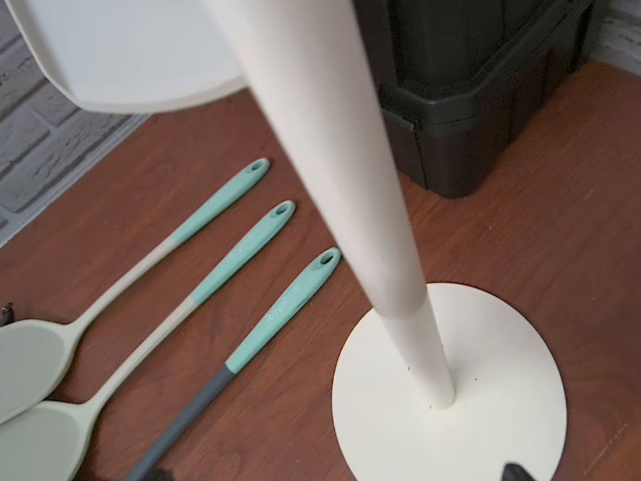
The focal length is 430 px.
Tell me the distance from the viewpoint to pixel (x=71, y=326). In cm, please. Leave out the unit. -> 38.3
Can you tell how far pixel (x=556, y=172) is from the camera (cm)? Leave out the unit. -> 31.0
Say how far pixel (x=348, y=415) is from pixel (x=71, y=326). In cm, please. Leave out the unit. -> 26.2
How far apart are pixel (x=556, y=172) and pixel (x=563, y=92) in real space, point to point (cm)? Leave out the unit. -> 7.4
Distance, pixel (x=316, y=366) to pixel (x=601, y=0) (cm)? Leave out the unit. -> 31.3
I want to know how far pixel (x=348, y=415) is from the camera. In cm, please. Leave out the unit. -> 27.4
